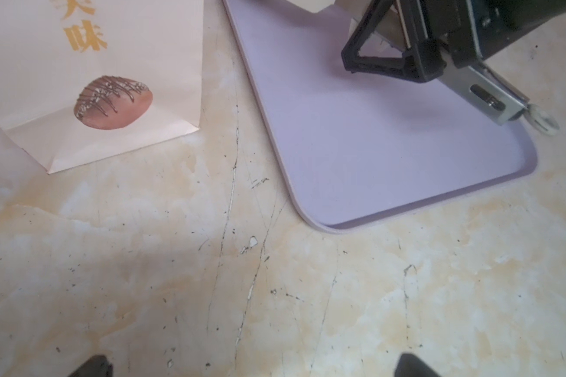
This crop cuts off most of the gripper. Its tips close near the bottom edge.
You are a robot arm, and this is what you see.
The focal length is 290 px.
- How far does the TCP still need to travel forward to reach the level of the lilac tray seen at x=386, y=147?
[A] 611 mm [B] 344 mm [C] 193 mm
- C
- How far apart are the jaw tips and the cream paper bag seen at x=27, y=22?
[A] 149 mm [B] 74 mm [C] 37 mm
- A
- Left or right of the gripper: the lilac tray?
[A] right [B] left
- A
- Determine the vertical component, in the gripper camera image, of the lilac tray's offset from the gripper's pointing line.
- up: 14 mm
